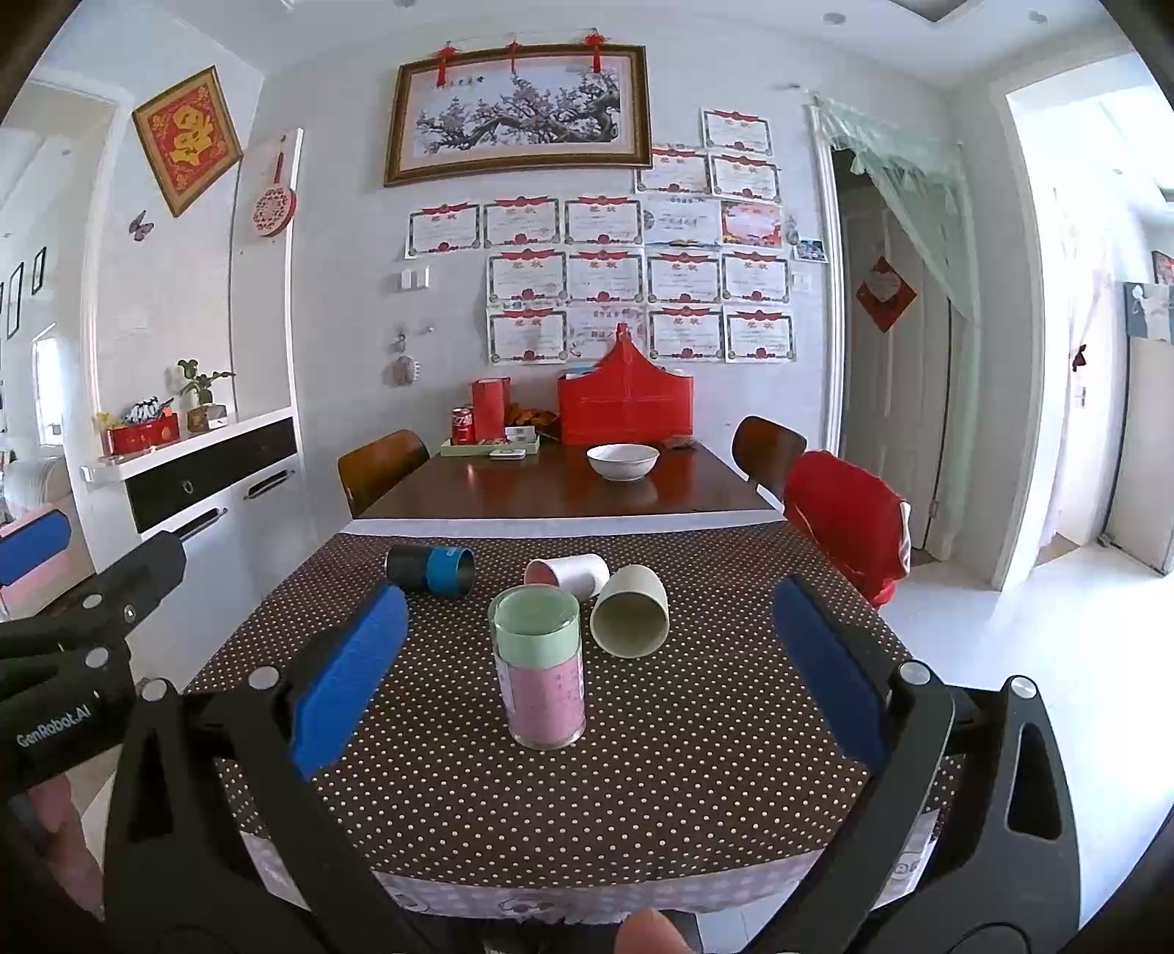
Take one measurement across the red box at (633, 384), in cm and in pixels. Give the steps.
True size ≈ 43.0 cm
Edges: (558, 387), (693, 382)
Size in pixels = √((693 − 558)² + (387 − 382)²) = 135 px
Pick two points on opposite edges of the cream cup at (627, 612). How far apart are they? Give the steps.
True size ≈ 8.7 cm
Edges: (590, 615), (669, 609)
Size in pixels = √((669 − 590)² + (615 − 609)²) = 79 px
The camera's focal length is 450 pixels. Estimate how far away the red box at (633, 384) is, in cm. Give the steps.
Distance = focal length × true size ÷ size in pixels = 450 × 43.0 ÷ 135 = 143.3 cm
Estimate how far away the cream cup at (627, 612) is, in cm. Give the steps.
Distance = focal length × true size ÷ size in pixels = 450 × 8.7 ÷ 79 = 49.6 cm
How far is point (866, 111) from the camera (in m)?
1.297
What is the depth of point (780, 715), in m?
0.348
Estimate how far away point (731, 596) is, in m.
0.560
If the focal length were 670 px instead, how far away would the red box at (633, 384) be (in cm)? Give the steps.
Distance = focal length × true size ÷ size in pixels = 670 × 43.0 ÷ 135 = 213.4 cm
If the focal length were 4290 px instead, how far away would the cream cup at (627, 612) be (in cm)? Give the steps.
Distance = focal length × true size ÷ size in pixels = 4290 × 8.7 ÷ 79 = 472.4 cm
